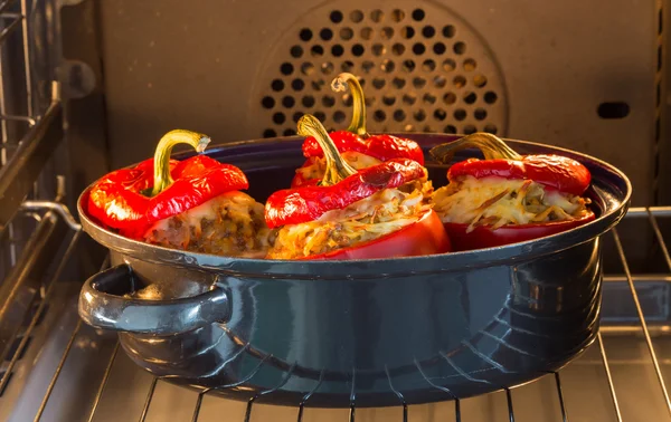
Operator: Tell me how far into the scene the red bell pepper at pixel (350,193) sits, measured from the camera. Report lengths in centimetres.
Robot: 73.0
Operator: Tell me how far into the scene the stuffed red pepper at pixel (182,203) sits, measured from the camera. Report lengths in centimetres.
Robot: 75.9
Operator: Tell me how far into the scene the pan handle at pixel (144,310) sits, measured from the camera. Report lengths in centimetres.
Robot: 67.9
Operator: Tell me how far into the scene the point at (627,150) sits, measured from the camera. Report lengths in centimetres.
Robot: 94.2
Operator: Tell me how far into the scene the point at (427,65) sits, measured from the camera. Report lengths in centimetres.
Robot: 94.9
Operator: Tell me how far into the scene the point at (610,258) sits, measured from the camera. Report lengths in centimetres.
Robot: 96.5
